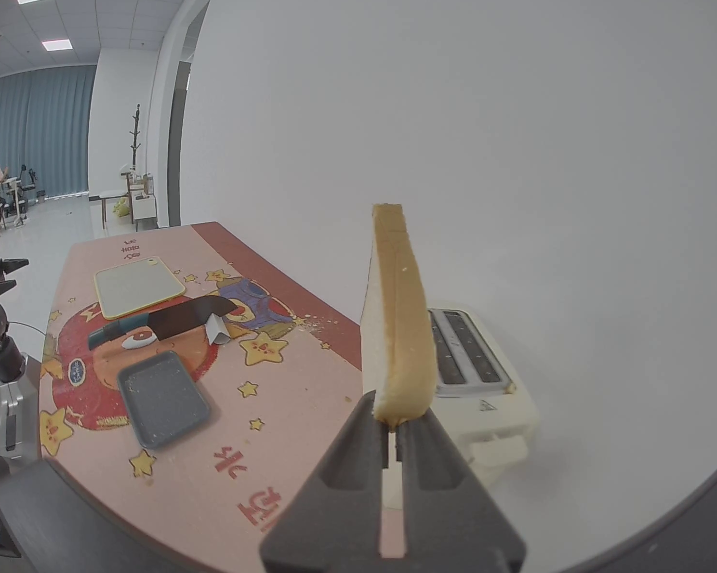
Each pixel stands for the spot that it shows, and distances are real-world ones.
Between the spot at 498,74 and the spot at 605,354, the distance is 408 mm.
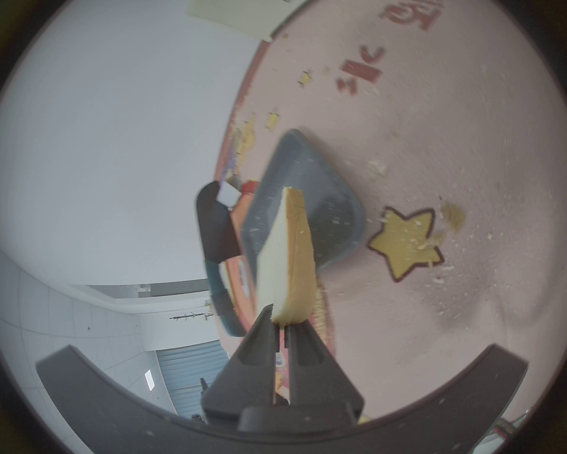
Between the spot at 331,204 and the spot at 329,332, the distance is 92 mm.
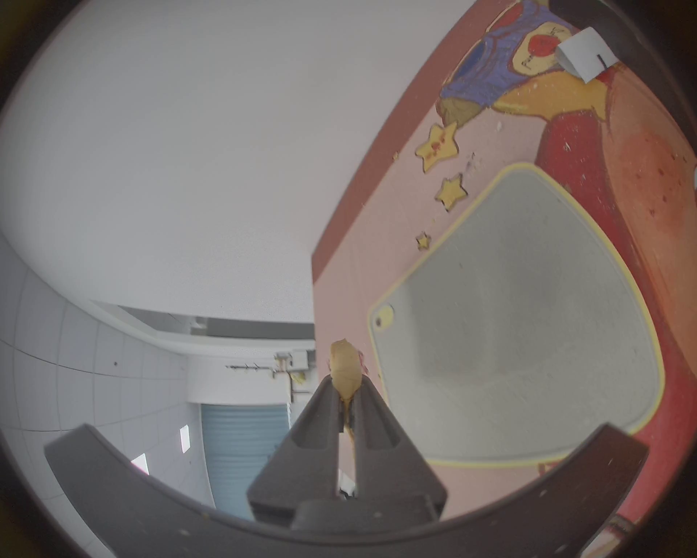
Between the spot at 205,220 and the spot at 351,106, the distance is 408 mm.
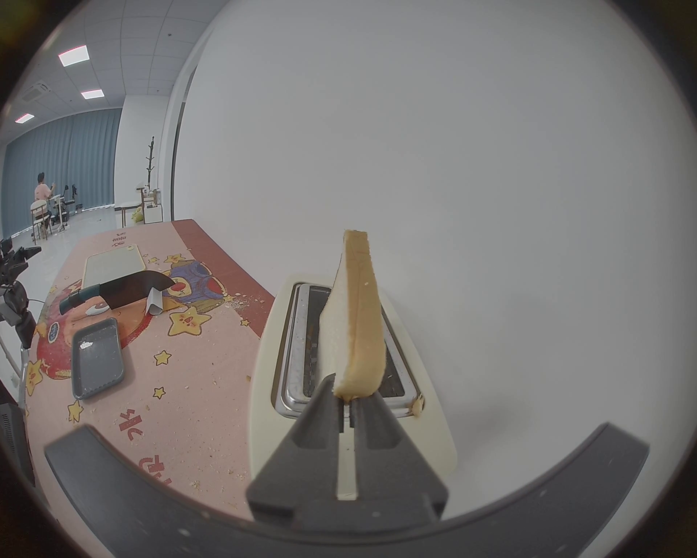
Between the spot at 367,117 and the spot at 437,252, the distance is 200 mm.
